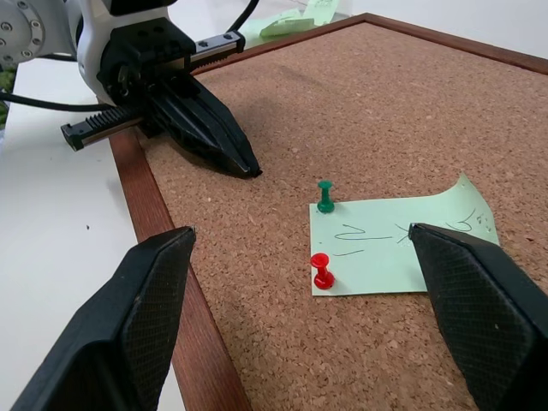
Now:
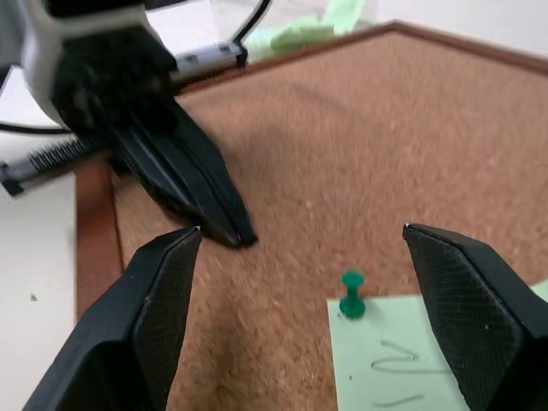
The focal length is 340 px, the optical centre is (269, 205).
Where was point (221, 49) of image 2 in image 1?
[224, 36]
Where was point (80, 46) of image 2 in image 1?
[124, 34]
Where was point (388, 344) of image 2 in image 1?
[347, 226]
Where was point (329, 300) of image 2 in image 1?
[310, 204]
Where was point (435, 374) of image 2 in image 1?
[374, 239]
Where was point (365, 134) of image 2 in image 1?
[337, 101]
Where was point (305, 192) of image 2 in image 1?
[292, 142]
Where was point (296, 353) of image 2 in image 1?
[289, 233]
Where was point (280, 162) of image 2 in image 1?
[272, 123]
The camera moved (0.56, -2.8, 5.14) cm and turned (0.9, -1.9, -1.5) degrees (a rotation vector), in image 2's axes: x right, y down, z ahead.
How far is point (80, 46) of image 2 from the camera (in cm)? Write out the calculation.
Same point in image 1: (124, 34)
Lens distortion: small
Without the rotation = (124, 34) rotated by (-0.9, 1.9, 1.5) degrees = (143, 39)
Parallax in x = 143 - 80 = 63 px
Pixels from centre = 143 - 269 = -126 px
Depth = (focal length * move right - pixels from centre * move ahead) / parallax = (340 * 0.56 - (-126) * 5.14) / 63 = (190.4 - (-647.64)) / 63 = 838.04 / 63 = 13.3 cm
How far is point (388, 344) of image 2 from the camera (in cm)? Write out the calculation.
Same point in image 1: (347, 226)
Lens distortion: small
Without the rotation = (347, 226) rotated by (-0.9, 1.9, 1.5) degrees = (358, 234)
Parallax in y = 234 - 344 = -110 px
Pixels from centre = 234 - 205 = 29 px
Depth = (focal length * move down - pixels from centre * move ahead) / parallax = (340 * (-2.8) - 29 * 5.14) / (-110) = (-952 - 149.06) / (-110) = -1101.06 / (-110) = 10.0 cm
